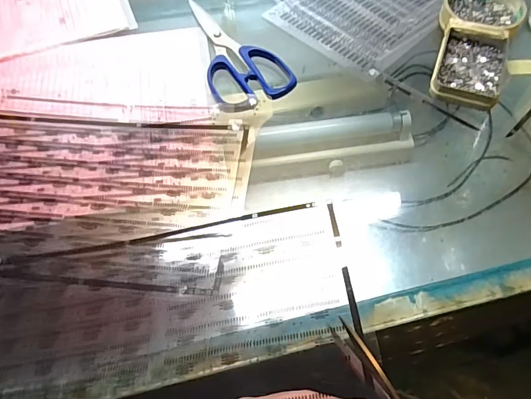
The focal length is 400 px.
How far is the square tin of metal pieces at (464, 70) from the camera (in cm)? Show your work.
Edge pixels: (481, 25), (461, 105)
Physical span ≈ 7.9 cm
Apparent span = √((481 - 461)² + (105 - 25)²) = 82 px
Depth = focal length · physical span / apparent span = 400 · 7.9 / 82 = 38.5 cm
